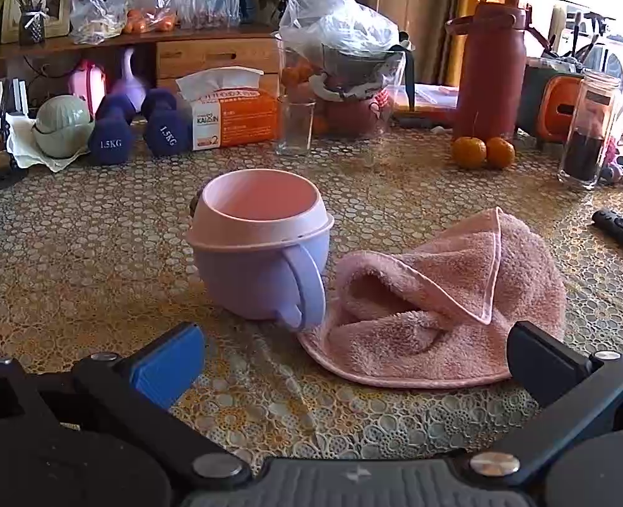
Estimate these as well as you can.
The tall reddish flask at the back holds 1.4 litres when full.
Compute the depth of the crumpled pink towel at [441, 301] in camera coordinates. Use cm. A rough figure will do. Answer: 35
Find the distance between pixel [577, 260] and the camera. Use cm. A rough figure will do. Answer: 47
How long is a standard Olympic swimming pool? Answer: A standard Olympic swimming pool is 50 metres long.
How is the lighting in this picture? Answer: Daylight comes in brightly at the upper right, while the gripper in the foreground is quite dark.
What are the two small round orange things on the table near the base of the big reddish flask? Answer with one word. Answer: Oranges
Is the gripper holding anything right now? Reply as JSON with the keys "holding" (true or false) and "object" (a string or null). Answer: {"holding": false, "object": null}
Give the depth of pixel [196, 287] relative to the camera. Use cm. A rough figure will do. Answer: 41
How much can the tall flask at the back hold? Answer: 1.4 litres
